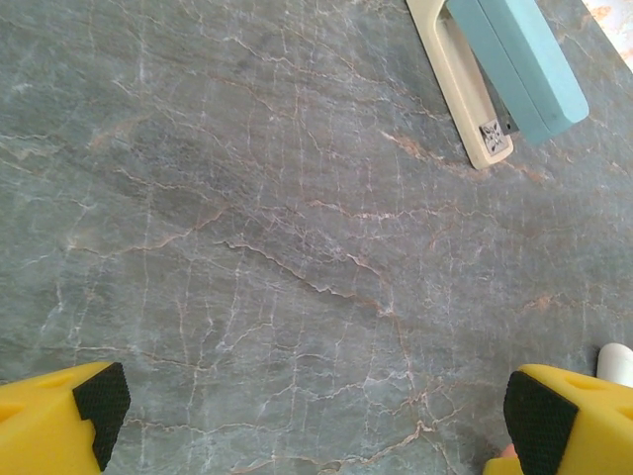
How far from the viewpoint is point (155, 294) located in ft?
0.502

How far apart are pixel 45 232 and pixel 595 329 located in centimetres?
39.8

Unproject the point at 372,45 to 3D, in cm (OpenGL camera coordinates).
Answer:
(3.7, 11.8, -23.5)

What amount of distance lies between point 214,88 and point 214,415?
5.61 inches

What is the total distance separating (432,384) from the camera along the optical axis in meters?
0.223

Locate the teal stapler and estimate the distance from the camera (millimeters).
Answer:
(503, 70), 229 millimeters

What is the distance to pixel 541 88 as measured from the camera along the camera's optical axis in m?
0.219

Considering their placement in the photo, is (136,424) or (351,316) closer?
(136,424)

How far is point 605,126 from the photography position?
15.73 inches

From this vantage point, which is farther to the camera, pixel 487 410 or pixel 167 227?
pixel 487 410

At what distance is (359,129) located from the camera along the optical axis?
22.1 cm

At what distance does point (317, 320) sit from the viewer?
0.190 meters

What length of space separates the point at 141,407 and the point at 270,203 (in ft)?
0.327

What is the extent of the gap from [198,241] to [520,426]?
0.129 meters

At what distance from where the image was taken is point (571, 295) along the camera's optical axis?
31.7cm

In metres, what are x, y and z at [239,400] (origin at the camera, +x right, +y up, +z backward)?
(-0.031, -0.069, -0.165)

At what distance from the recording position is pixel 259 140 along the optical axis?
18.6 cm

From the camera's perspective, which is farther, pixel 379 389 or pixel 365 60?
pixel 365 60
